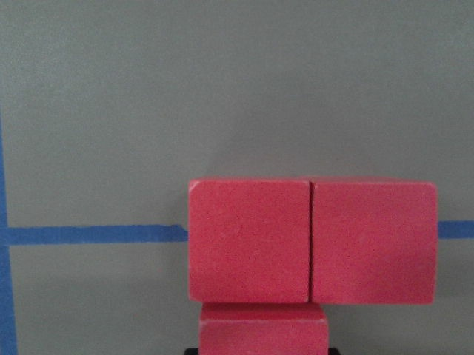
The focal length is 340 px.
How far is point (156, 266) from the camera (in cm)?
19.2
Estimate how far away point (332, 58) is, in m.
0.18
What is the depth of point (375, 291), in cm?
14.0
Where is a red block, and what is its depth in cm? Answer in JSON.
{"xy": [249, 223], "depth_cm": 14.1}
